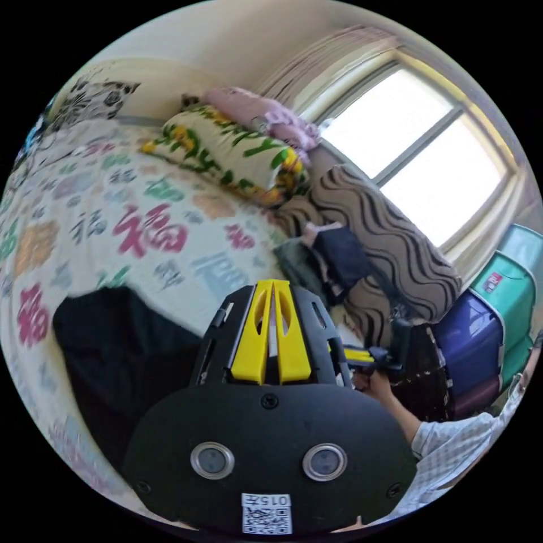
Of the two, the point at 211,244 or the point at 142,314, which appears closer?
the point at 142,314

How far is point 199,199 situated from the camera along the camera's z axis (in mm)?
658

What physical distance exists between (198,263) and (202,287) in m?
0.088

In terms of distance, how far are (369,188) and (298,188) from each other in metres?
0.510

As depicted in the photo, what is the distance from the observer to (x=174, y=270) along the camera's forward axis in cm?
40.9

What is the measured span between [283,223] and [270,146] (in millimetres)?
479

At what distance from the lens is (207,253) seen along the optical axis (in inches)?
20.53

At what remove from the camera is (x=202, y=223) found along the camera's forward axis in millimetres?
586

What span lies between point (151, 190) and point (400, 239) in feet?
4.224

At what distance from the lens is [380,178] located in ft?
3.455

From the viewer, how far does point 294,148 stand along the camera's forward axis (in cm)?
78.5

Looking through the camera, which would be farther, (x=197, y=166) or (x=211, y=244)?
(x=197, y=166)

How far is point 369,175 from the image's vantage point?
3.586ft

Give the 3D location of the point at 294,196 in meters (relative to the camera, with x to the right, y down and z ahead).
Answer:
(0.148, -0.560, 1.019)

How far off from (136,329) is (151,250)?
24.0 cm

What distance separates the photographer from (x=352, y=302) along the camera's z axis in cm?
91.1

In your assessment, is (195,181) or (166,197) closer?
(166,197)

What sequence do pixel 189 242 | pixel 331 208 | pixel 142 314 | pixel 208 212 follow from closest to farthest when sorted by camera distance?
pixel 142 314 → pixel 189 242 → pixel 208 212 → pixel 331 208

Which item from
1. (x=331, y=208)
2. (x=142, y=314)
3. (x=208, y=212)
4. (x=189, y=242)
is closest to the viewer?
(x=142, y=314)

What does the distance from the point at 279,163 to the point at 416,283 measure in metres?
1.012

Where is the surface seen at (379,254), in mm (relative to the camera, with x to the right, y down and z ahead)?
(629, -132, 811)

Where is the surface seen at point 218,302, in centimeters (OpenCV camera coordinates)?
(-16.2, 7.3, 44.8)

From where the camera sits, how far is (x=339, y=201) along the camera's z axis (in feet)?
2.860
